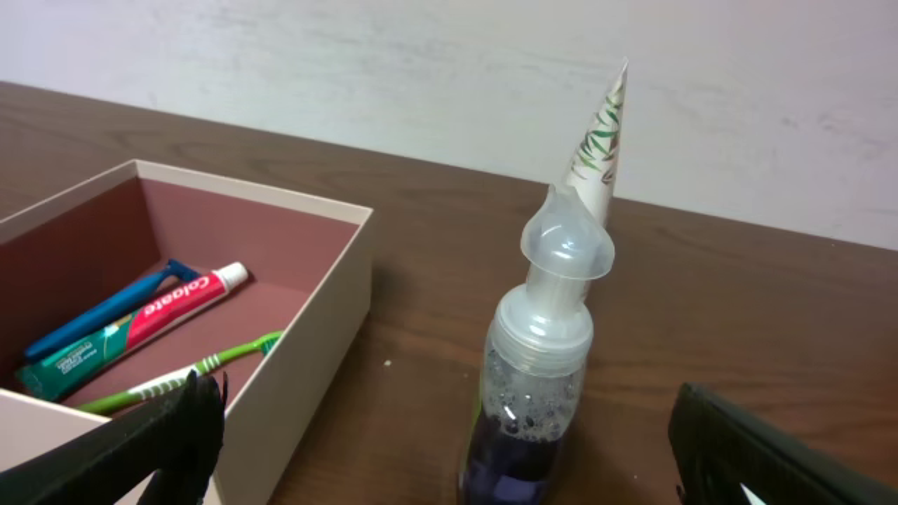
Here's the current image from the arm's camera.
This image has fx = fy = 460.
Q1. If a pointer moved straight across the picture from right to left, would it pass the bottle at [540, 328] before the toothpaste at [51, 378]?
A1. Yes

Q2. Raising the minimum range of a depth filter until one of the bottle at [540, 328] or the toothpaste is dropped, which goes first?
A2. The bottle

Q3. Suppose a straight sweep across the picture passes the toothpaste and then the bottle at [540, 328]. Does it end on the right or left side?
A3. Right

Q4. If the toothpaste and the bottle at [540, 328] were slid sideways until both sat on one line of sight from the camera, which would block the view of the other, the toothpaste or the bottle at [540, 328]?
A4. The bottle

